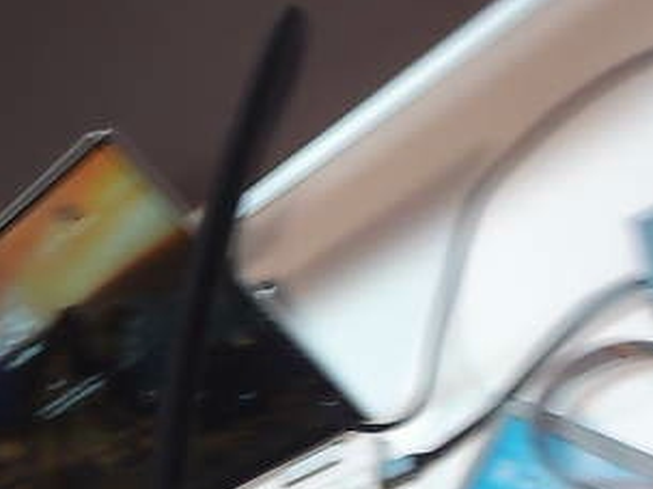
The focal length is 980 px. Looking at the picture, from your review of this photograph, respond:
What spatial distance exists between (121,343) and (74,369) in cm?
3.9

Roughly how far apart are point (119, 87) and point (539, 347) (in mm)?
311

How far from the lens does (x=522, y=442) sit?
1.401ft

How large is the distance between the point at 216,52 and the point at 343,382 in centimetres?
21.3

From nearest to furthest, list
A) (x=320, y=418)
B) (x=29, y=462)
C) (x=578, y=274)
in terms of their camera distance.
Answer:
1. (x=578, y=274)
2. (x=320, y=418)
3. (x=29, y=462)

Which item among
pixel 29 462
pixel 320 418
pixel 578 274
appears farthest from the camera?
pixel 29 462

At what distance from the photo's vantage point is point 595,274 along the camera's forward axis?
1.481 feet

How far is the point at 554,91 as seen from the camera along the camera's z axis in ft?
1.753

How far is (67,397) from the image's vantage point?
544mm

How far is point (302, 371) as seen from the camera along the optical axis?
1.613 feet

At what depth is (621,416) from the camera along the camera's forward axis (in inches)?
15.88

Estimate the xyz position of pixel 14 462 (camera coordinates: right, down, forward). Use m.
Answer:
(-0.191, 0.133, 0.584)

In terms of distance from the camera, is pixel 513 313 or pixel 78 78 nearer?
pixel 513 313

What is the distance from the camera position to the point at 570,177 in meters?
0.494

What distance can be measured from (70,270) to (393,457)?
189mm

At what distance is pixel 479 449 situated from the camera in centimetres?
44.3

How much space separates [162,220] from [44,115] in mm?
202

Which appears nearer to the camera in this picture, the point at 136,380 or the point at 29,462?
the point at 136,380

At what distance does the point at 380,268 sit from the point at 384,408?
95 mm

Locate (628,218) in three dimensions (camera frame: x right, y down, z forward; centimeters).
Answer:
(13.5, -1.1, 45.4)

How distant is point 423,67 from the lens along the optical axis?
2.062 ft

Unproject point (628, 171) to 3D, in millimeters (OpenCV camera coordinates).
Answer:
(139, -34, 469)

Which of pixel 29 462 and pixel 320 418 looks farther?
pixel 29 462
